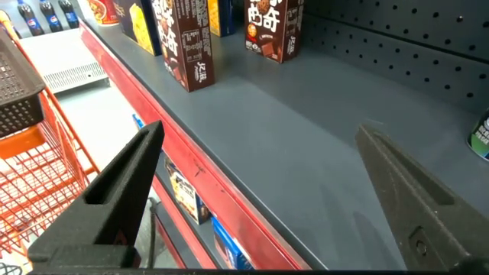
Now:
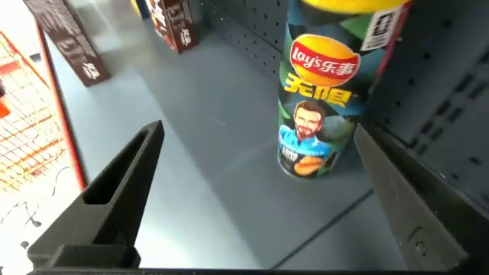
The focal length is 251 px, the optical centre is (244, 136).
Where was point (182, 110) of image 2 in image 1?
[310, 113]
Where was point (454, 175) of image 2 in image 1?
out of view
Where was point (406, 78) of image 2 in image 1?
out of view
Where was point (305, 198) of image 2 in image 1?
out of view
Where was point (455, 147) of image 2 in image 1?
out of view
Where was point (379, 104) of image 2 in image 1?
out of view
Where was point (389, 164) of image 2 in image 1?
on the gripper
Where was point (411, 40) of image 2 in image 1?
out of view
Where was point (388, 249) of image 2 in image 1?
out of view
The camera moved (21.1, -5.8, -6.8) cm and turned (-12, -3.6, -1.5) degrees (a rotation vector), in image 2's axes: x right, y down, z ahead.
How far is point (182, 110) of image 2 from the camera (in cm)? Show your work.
Match in image 1: (310, 113)
Lens distortion: small
Corrected for the turn = (310, 113) rotated by (12, 3.6, 1.5) degrees = (332, 59)
Shift in x = 332 - 182 = 150 px
Pixels from centre = 332 - 244 = 88 px
Depth = (focal length * move right - pixels from centre * move ahead) / shift = (251 * 21.1 - 88 * (-6.8)) / 150 = (5296.1 - (-598.4)) / 150 = 5894.5 / 150 = 39.3 cm
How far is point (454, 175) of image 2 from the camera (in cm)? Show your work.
Match in image 1: out of view, so can't triangulate
Depth ≈ 21.7 cm
